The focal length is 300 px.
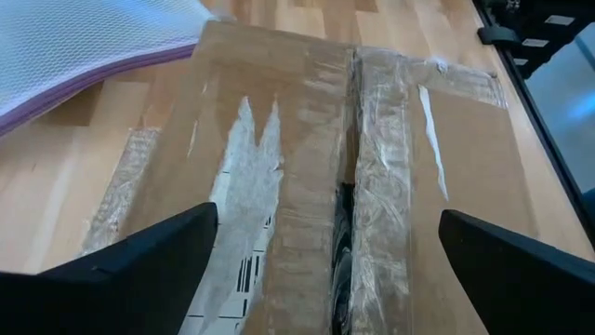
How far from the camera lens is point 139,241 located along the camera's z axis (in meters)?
0.074

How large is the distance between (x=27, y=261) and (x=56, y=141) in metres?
0.091

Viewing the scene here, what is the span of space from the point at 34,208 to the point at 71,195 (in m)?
0.022

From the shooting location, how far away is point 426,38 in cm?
36.5

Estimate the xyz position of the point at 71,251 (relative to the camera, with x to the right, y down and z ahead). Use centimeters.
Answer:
(-15.2, 5.4, 19.8)

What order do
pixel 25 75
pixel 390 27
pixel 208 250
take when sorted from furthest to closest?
pixel 390 27
pixel 25 75
pixel 208 250

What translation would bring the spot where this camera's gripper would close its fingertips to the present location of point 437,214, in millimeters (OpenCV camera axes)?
(51, 1, 24)

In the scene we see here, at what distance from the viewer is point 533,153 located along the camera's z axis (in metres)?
0.310

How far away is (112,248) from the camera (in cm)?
7.0

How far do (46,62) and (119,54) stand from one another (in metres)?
0.055

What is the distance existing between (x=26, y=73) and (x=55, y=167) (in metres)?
0.084

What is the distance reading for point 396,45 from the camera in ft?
1.148

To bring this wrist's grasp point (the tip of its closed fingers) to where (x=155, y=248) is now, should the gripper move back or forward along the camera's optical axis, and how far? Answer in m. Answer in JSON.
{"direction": "back", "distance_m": 0.038}

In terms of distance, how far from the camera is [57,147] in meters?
0.230

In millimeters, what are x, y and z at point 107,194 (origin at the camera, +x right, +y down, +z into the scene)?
(-141, 18, 219)

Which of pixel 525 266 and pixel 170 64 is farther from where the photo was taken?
pixel 170 64

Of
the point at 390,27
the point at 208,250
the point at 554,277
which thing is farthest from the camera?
the point at 390,27

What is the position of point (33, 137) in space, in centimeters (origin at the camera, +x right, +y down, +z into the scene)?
(-20.7, -2.5, 23.1)

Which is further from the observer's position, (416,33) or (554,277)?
(416,33)

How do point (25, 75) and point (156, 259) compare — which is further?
point (25, 75)

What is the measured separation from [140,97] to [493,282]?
0.282 meters

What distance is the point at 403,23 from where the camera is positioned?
37.1 centimetres

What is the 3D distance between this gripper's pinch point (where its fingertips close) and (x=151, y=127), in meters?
0.203

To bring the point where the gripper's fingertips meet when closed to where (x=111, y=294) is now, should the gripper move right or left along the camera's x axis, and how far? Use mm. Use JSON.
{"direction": "left", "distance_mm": 47}

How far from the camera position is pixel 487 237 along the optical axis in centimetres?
8.2

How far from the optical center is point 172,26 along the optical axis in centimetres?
28.8

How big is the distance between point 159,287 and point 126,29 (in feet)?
0.942
